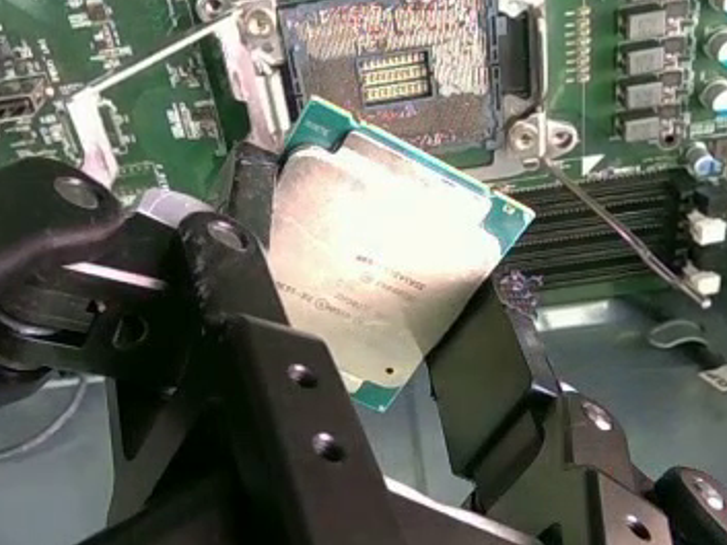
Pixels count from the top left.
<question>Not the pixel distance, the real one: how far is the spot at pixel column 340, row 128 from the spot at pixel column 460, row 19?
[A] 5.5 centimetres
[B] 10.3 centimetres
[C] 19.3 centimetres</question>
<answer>B</answer>
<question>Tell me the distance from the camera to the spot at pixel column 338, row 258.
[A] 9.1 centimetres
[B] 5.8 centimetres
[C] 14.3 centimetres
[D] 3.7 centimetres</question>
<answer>C</answer>
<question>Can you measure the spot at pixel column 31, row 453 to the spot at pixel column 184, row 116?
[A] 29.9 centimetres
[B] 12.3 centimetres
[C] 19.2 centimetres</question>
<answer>B</answer>
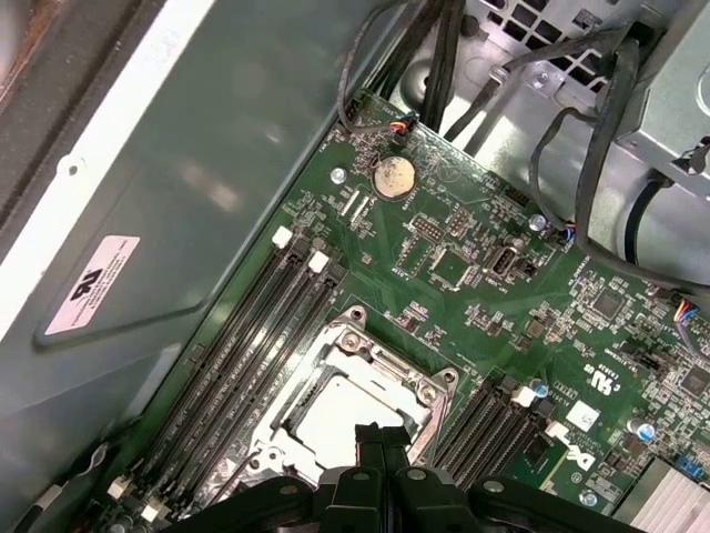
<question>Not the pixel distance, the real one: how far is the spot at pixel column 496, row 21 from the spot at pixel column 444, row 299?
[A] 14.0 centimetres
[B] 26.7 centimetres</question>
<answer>A</answer>
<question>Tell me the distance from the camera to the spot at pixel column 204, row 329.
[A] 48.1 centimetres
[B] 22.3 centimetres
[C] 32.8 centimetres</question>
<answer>B</answer>
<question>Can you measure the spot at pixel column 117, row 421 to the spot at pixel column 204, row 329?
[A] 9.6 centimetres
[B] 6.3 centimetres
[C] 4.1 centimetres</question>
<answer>B</answer>
